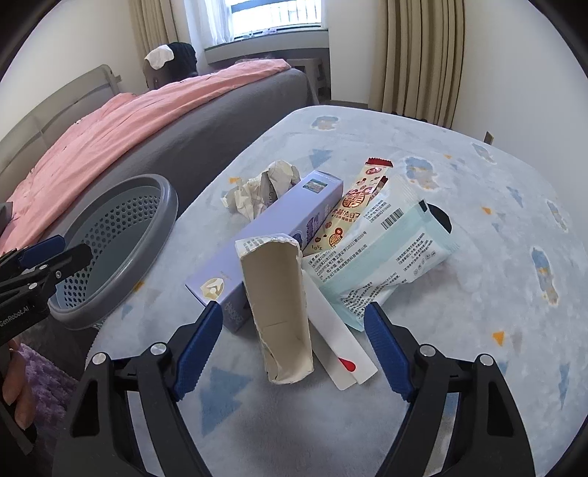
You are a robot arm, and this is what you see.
In this image, the depth of the point at <154, 102> is roughly 464 mm.
The difference in camera distance, the point at <459, 161> minus the point at <190, 283>, is 152 mm.
Seen from the camera, the milk carton at <278, 308> lies at a depth of 105 mm.
